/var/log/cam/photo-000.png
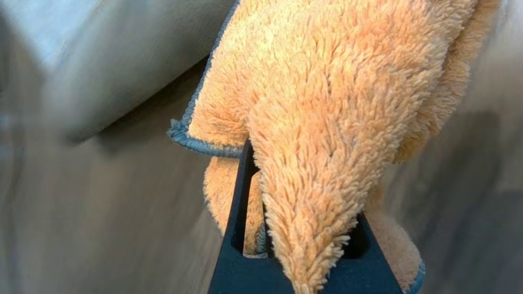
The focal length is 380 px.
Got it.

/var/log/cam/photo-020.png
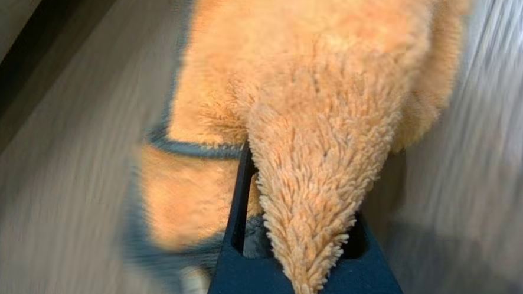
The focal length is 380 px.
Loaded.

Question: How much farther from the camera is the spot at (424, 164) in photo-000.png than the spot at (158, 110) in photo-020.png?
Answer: 8.8 cm

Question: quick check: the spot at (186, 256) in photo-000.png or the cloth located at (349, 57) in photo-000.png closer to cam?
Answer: The cloth located at (349, 57) in photo-000.png

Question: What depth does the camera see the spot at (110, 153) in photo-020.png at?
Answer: 18.3 cm

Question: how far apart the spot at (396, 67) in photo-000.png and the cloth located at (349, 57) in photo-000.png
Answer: 1.1 cm

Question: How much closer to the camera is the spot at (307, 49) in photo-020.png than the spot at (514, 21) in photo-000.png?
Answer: 11.9 cm

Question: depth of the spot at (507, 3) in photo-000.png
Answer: 21.4 cm

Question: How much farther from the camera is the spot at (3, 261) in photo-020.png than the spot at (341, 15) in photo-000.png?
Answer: 13.5 cm

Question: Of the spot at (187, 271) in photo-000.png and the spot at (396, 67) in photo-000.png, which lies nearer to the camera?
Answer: The spot at (396, 67) in photo-000.png

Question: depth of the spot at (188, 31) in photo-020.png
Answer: 14.0 cm

